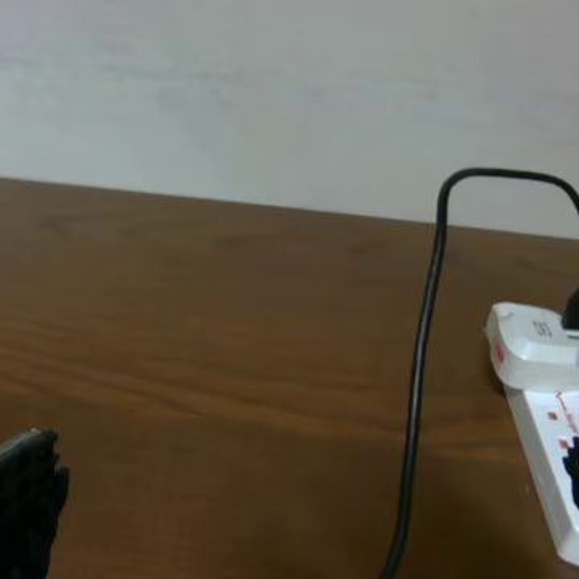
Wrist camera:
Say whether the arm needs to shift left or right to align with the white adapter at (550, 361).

right

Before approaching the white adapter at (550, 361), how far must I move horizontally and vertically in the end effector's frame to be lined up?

It's 5.9 in to the right and 4.0 in down in the gripper's frame.

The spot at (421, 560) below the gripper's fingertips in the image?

Yes.

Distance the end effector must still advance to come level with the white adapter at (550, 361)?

Something like 7.9 in.

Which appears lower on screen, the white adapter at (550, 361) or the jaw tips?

In the camera image, the jaw tips appear lower than the white adapter at (550, 361).

